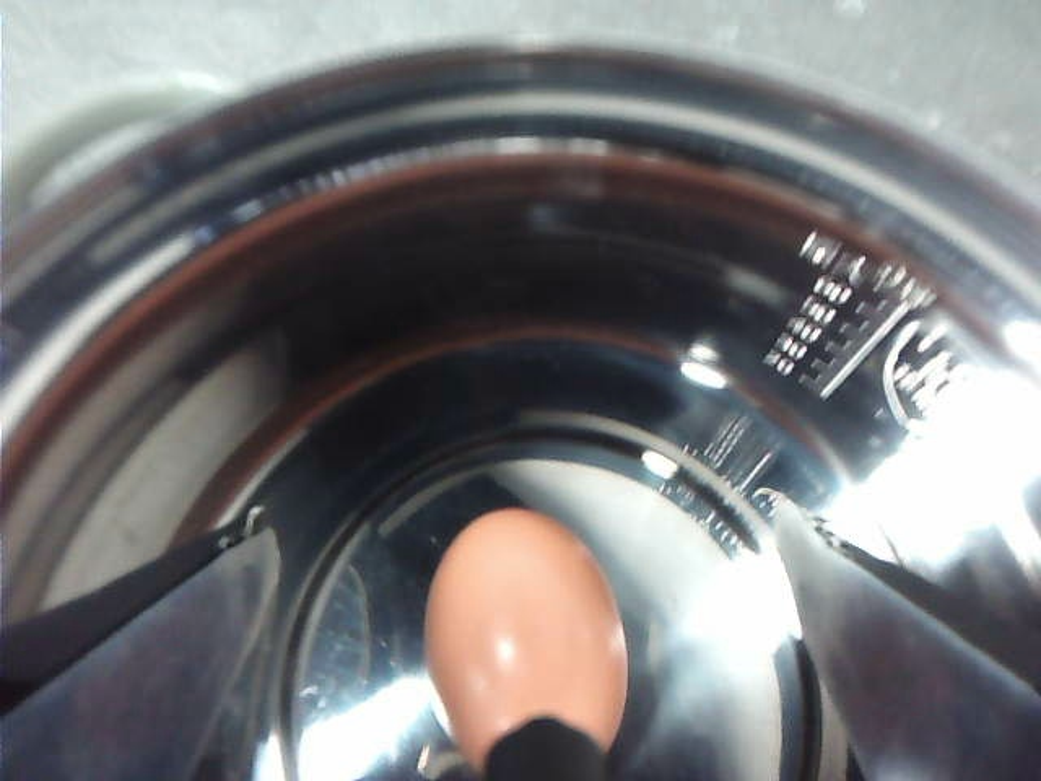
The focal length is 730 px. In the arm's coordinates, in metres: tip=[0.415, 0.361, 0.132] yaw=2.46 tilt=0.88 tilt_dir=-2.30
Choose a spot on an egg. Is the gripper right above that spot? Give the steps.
Egg: at (524, 625)
Spot straight below the gripper: (525, 559)
Gap right in the picture ≈ 0.000 m
Gap up in the picture ≈ -0.014 m
Picture right, in the arm's axes = (cos(yaw), sin(yaw)) = (cos(2.46), sin(2.46)) = (-0.777, 0.630)
Picture up, in the arm's axes = (-sin(yaw), cos(yaw)) = (-0.630, -0.777)
Move = gap right × picture right + gap up × picture up = 0.000 × (-0.777, 0.630) + (-0.014) × (-0.630, -0.777) = (0.009, 0.011) m
Target = tip + move = (0.415, 0.361) + (0.009, 0.011) = (0.424, 0.372) m
Distance to move = √(0.009² + 0.011²) = 0.014 m
Lined up (within 0.02 m)? 0.014 < 0.02, so yes
